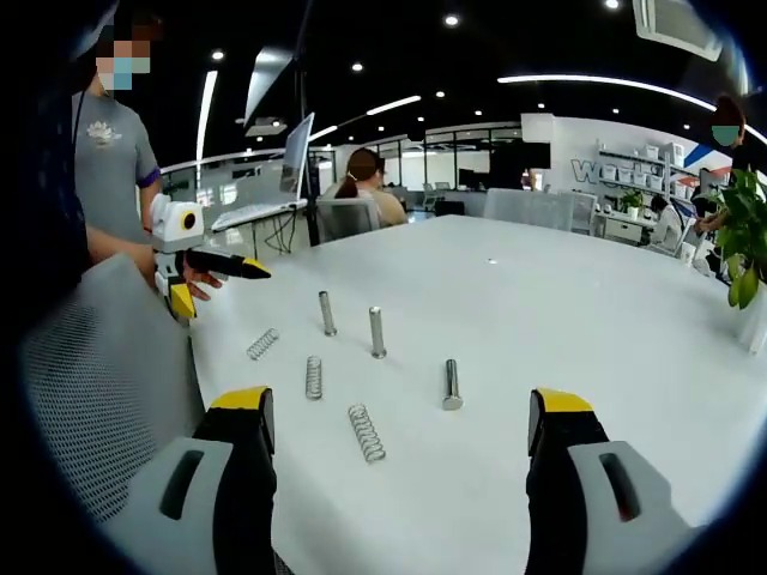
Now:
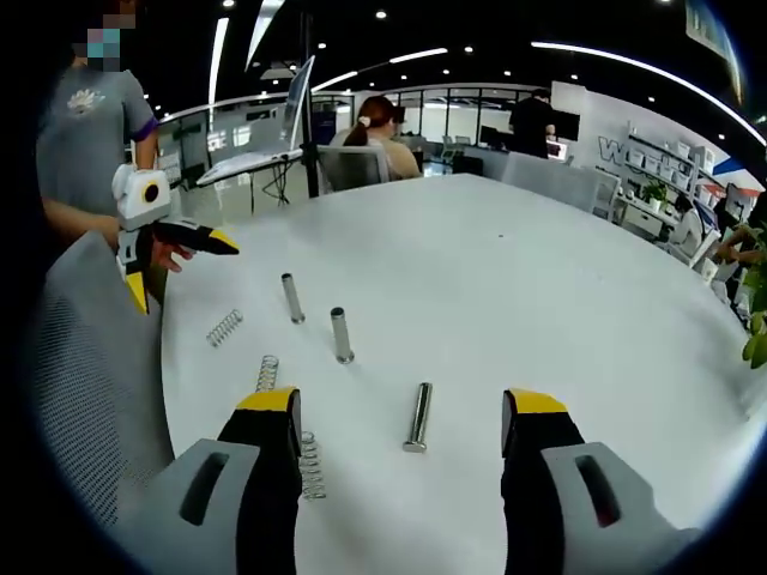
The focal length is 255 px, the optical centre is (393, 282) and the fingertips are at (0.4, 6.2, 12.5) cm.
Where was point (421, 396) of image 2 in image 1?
[449, 369]
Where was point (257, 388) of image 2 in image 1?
[306, 384]
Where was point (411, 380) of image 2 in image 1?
[438, 360]
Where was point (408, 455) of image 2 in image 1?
[446, 413]
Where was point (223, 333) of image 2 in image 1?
[261, 350]
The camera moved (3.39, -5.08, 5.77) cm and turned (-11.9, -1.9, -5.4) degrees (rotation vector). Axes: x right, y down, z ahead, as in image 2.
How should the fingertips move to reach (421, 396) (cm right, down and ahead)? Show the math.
Same point in image 1: (449, 369)
Lens distortion: small
With the camera's turn undone = (449, 369) rotated by (11.9, 1.9, 5.4) degrees = (449, 318)
Shift in y = 318 − 396 = -78 px
Pixels from centre = 318 − 282 = 36 px
Depth = (focal length × move down − pixels from centre × move ahead) ÷ shift = (255 × (-5.08) − 36 × 5.77) ÷ (-78) = (-1295.4 − 207.72) ÷ (-78) = -1503.12 ÷ (-78) = 19.3 cm
Right of the camera ≈ 2.3 cm
Down from the camera ≈ 9.4 cm
Offset = (right, down, depth) − fingertips = (2.3, 9.4, 19.3) − (0.4, 6.2, 12.5) = (1.9, 3.2, 6.8) cm
Is that point where the fingertips would close? no
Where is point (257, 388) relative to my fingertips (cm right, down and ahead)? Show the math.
Same point in image 1: (306, 384)
Lens distortion: too large to triangulate
Estimated depth ≈ 19.0 cm
Right of the camera ≈ -12.2 cm
Down from the camera ≈ 9.5 cm
Offset = (right, down, depth) − fingertips = (-12.2, 9.5, 19.0) − (0.4, 6.2, 12.5) = (-12.6, 3.3, 6.5) cm
Is that point where the fingertips would close? no
